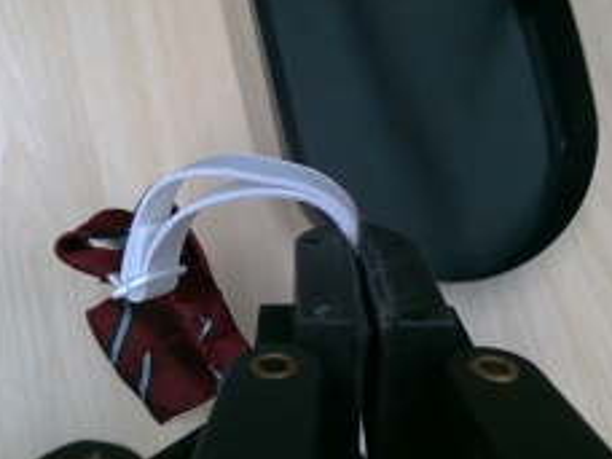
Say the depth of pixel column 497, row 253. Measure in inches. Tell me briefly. About 12 inches.
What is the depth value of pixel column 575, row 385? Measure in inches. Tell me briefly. Somewhere near 12 inches.
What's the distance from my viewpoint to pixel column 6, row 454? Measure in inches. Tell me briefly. Around 10 inches.
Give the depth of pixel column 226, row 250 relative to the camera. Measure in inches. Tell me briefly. Close to 11 inches.
